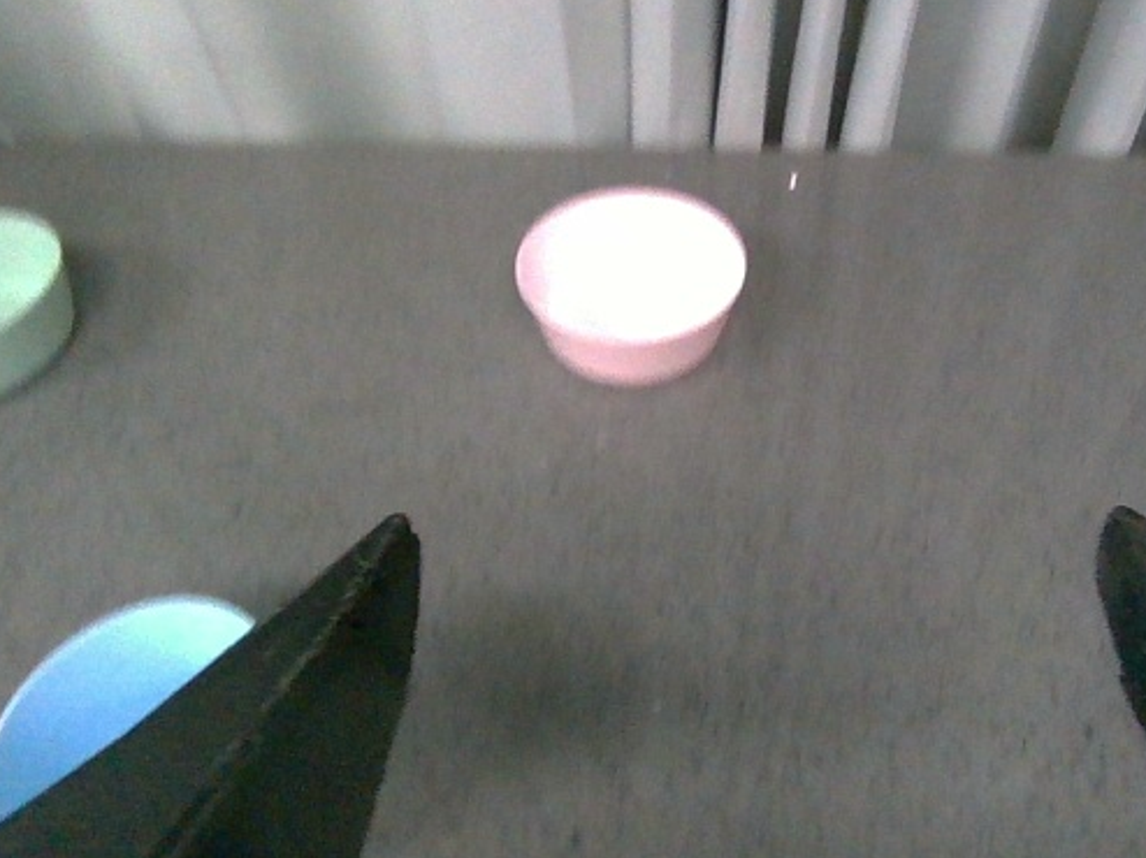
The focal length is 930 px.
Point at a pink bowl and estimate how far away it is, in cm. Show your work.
Location: (629, 274)
Edge pixels: (518, 286), (741, 286)
Size in the image = 741 − 518 = 223 px
Physical size ≈ 11.5 cm
Depth = focal length × physical size / size in the image = 930 × 11.5 / 223 = 48.0 cm
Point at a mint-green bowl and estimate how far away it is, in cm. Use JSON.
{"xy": [1, 274], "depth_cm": 50.6}
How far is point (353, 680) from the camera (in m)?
0.081
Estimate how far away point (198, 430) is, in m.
0.454
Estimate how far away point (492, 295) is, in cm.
52.9
